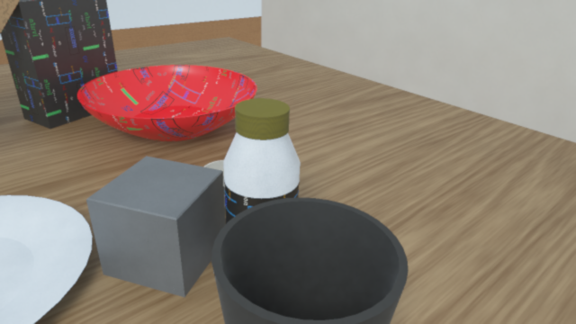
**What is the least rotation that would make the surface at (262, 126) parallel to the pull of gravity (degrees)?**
around 0°

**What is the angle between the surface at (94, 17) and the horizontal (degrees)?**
around 90°

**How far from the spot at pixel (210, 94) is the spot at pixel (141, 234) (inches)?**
around 12 inches

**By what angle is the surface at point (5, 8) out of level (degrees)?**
around 90°

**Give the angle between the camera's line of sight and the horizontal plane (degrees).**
around 28°

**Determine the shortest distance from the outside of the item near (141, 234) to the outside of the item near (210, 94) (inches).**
around 4 inches

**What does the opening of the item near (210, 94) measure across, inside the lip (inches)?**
around 7 inches

